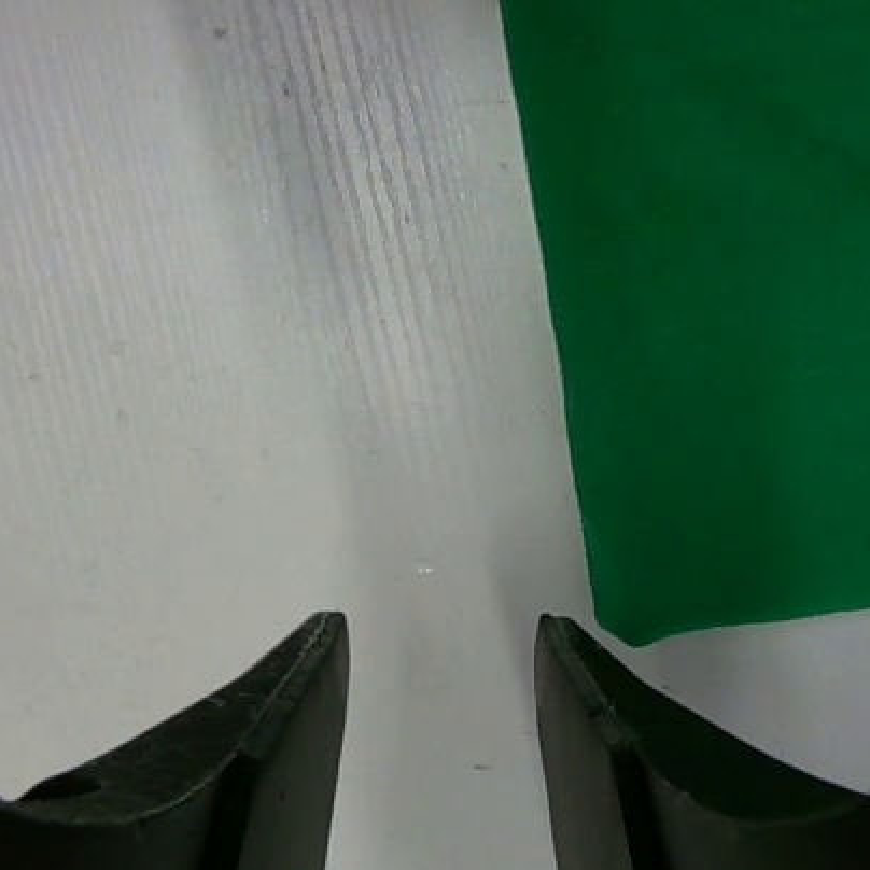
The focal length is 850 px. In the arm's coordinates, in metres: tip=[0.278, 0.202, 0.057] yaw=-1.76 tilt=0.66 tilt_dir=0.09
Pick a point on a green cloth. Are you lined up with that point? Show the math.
Green cloth: pixel (836, 225)
Going straight down, the gripper lands at: (490, 552)
Error right in the image ≈ 0.070 m
Error up in the image ≈ 0.071 m
Image right, in the arm's axes = (cos(yaw), sin(yaw)) = (cos(-1.76), sin(-1.76)) = (-0.188, -0.982)
Image up, in the arm's axes = (-sin(yaw), cos(yaw)) = (0.982, -0.188)
Move = error right × image right + error up × image up = 0.070 × (-0.188, -0.982) + 0.071 × (0.982, -0.188) = (0.057, -0.082) m
New position = tip + move = (0.278, 0.202) + (0.057, -0.082) = (0.335, 0.120) m
Distance to move = √(0.057² + (-0.082)²) = 0.100 m
Lined up (within 0.02 m)? 0.100 ≥ 0.02, so no
